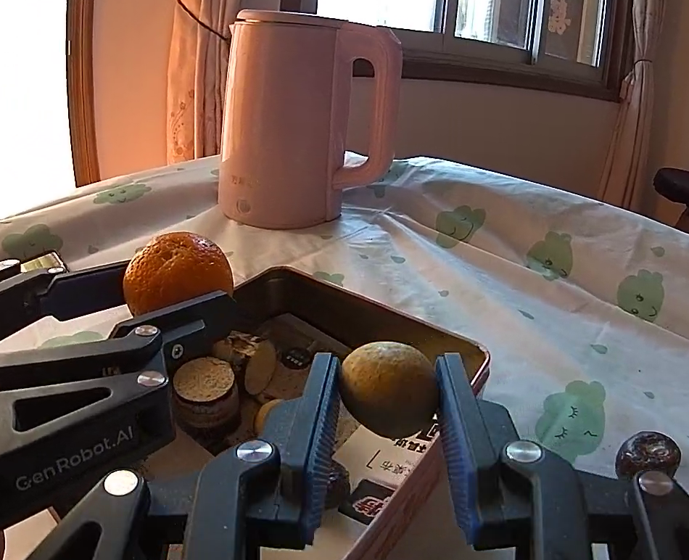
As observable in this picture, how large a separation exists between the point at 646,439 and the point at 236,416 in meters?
0.221

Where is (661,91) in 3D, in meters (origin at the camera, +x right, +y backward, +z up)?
(1.736, -1.836, 1.023)

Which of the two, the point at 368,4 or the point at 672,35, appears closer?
the point at 368,4

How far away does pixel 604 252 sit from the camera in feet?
1.159

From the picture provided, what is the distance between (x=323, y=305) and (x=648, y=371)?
0.240 m

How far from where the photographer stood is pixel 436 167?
0.480 metres

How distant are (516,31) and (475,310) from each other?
170.9 centimetres

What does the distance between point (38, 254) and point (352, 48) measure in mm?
363

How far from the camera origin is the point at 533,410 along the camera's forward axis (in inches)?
9.45

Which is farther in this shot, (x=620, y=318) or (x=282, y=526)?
(x=620, y=318)

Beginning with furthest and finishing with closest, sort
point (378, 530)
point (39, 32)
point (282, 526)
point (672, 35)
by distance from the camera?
point (672, 35)
point (39, 32)
point (378, 530)
point (282, 526)

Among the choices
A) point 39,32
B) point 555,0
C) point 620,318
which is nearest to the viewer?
point 620,318

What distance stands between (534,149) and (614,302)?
1.569 meters

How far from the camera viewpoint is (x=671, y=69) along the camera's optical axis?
1.746 m

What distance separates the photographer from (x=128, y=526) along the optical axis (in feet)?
0.188

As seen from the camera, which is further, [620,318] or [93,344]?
[620,318]

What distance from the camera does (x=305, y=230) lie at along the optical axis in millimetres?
452

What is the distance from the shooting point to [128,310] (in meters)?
0.308

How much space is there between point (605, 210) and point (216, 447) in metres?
0.392

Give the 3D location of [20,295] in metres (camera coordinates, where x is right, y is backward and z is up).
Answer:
(-0.127, -0.141, -0.008)

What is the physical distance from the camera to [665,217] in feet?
6.014

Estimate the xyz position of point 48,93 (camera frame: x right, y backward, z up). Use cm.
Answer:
(-73.3, -83.8, 43.2)

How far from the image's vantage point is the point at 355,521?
0.587ft
